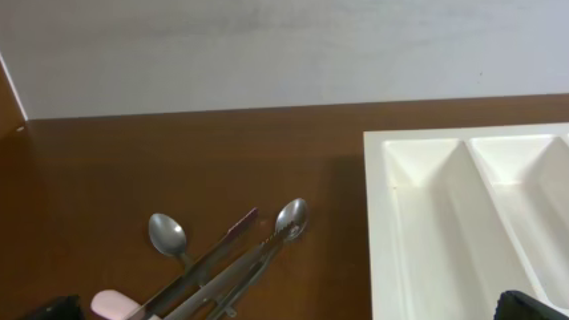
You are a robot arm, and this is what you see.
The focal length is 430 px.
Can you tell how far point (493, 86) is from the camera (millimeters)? 563 millimeters
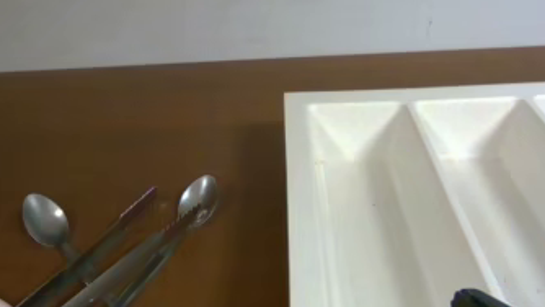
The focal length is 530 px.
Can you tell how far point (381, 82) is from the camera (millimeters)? 551 millimeters
